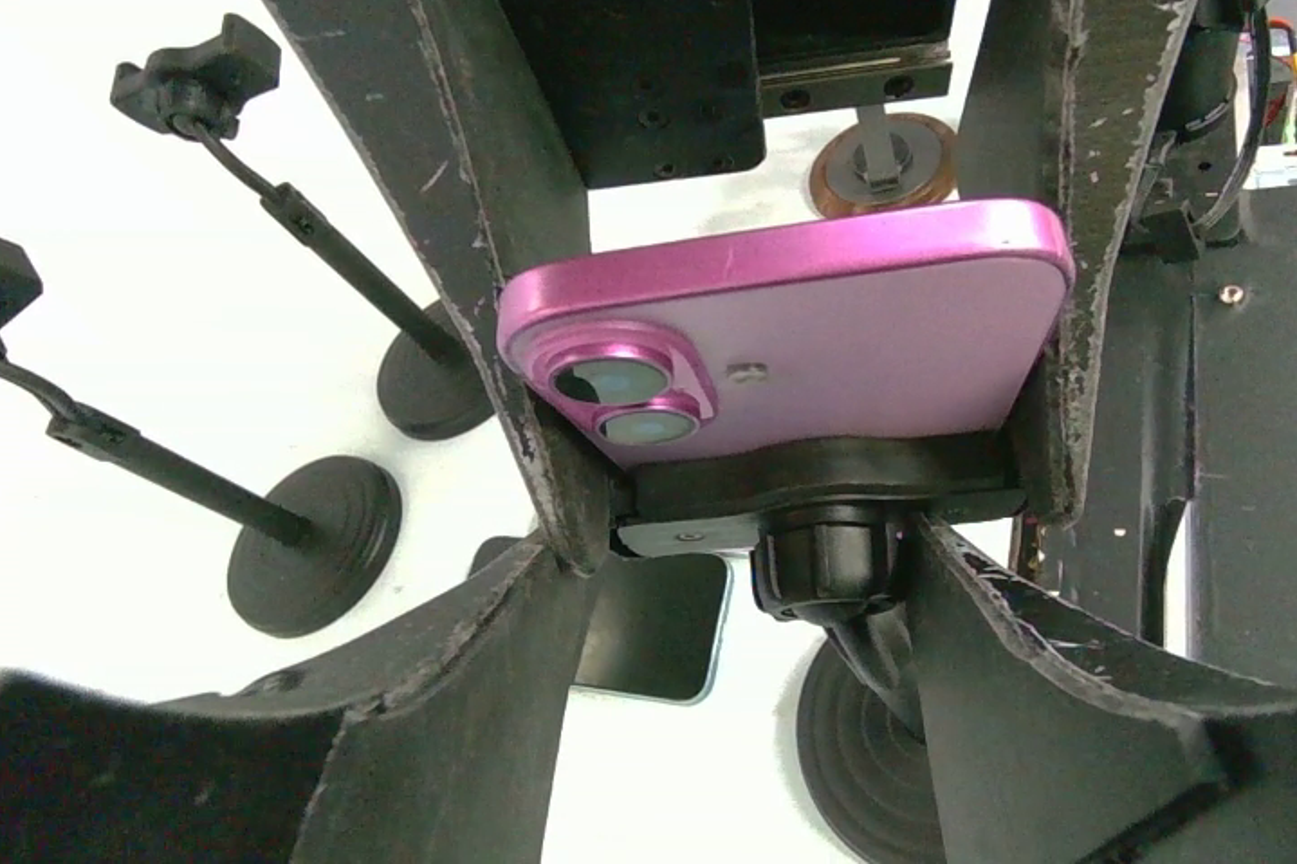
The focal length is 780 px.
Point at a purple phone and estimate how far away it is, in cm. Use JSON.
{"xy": [720, 345], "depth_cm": 9.6}
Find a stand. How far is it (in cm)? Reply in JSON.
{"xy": [184, 96], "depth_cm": 34.0}
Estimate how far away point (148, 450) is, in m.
0.370
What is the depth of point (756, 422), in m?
0.119
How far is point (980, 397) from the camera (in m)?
0.117
